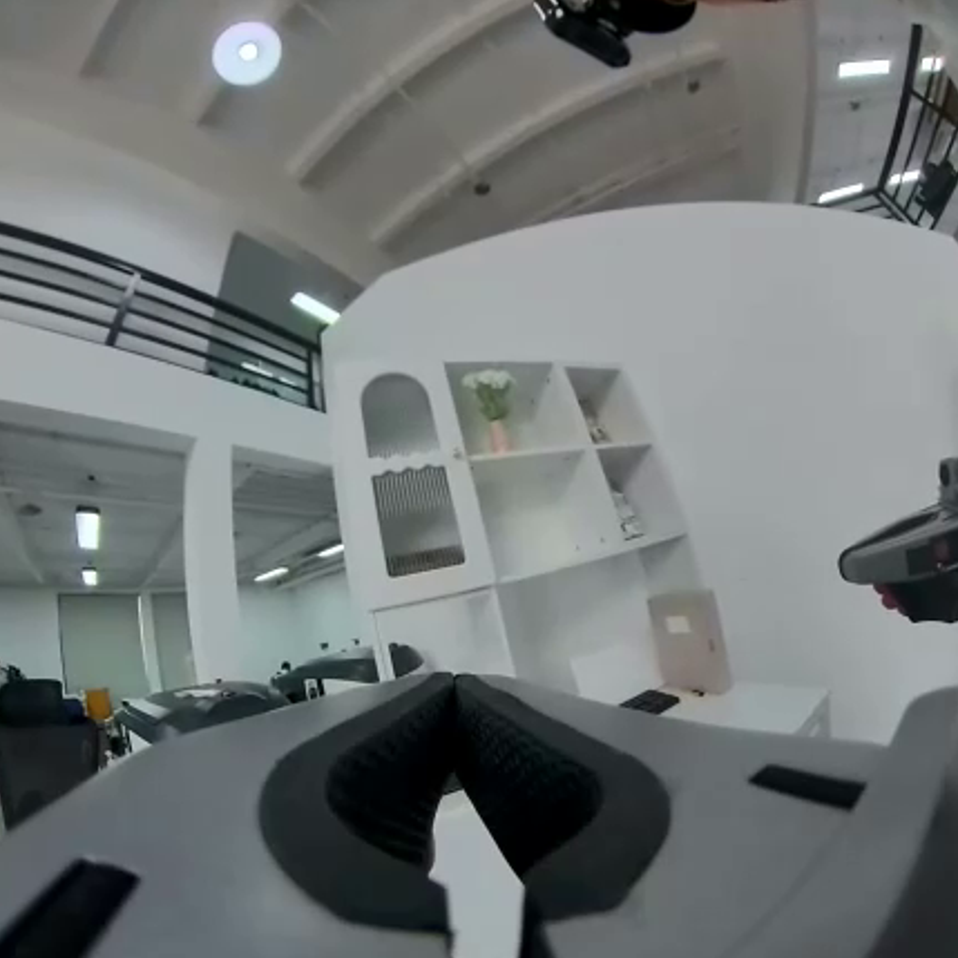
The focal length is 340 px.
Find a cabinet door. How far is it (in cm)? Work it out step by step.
Location: (418, 521)
Endpoints: (337, 491), (467, 466)
Span in pixels = √((467 - 337)² + (491 - 466)²) = 132 px
True span ≈ 31.8 cm
Depth = focal length · true span / span in pixels = 340 · 31.8 / 132 = 81.9 cm
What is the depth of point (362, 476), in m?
0.78
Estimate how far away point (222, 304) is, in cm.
212.2
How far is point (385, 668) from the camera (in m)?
0.68
